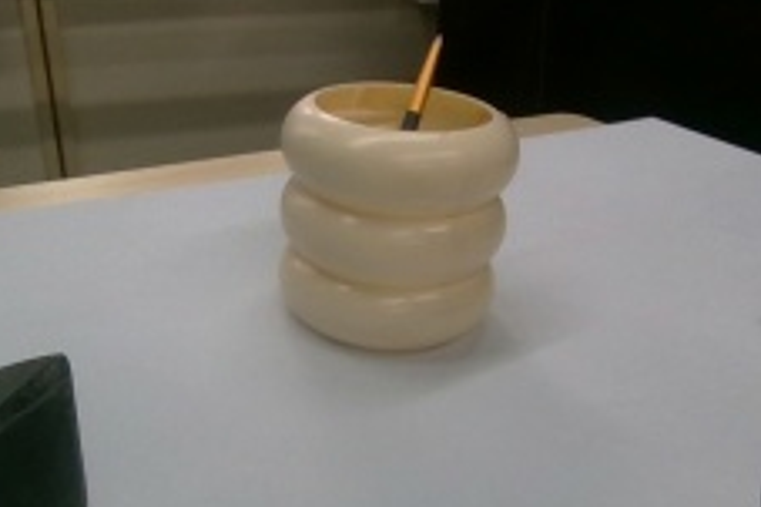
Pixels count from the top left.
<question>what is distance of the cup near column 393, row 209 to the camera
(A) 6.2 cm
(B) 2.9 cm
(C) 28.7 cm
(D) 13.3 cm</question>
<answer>C</answer>
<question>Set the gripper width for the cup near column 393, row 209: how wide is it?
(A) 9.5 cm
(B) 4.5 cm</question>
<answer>A</answer>
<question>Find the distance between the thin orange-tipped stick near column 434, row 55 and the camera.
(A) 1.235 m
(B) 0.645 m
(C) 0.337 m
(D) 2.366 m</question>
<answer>C</answer>
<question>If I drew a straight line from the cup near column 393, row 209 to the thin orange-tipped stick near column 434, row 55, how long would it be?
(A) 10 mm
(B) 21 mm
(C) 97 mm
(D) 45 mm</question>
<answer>C</answer>
